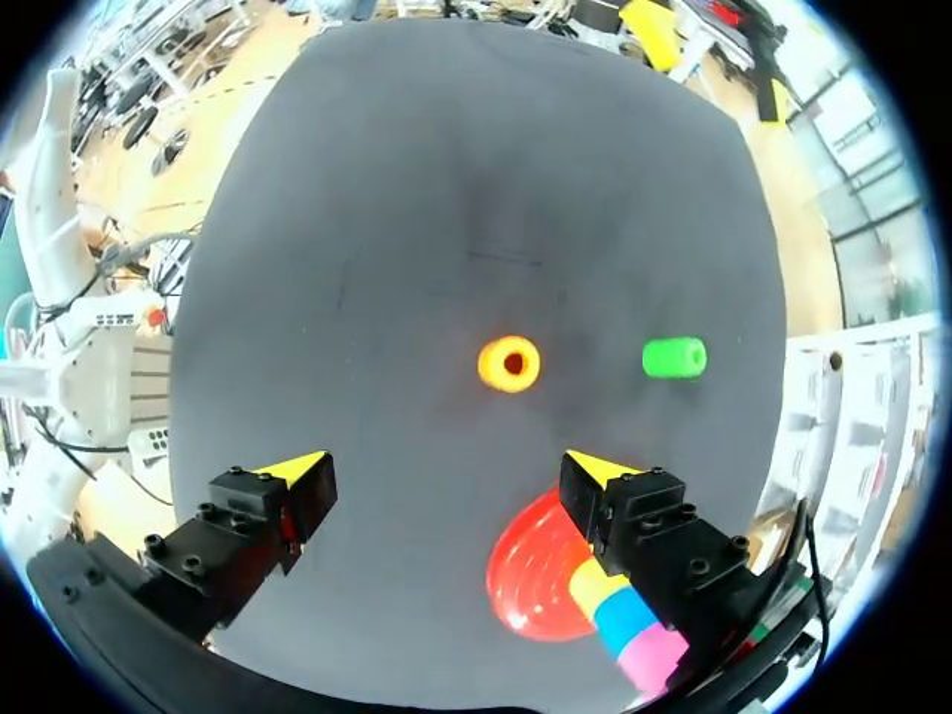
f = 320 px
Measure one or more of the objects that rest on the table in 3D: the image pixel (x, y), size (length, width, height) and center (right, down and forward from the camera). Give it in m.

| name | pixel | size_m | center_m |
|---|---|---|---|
| yellow cylinder | [510, 365] | [0.031, 0.030, 0.053] | [0.018, 0.005, 0.191] |
| green cylinder | [674, 357] | [0.029, 0.023, 0.050] | [0.144, 0.002, 0.199] |

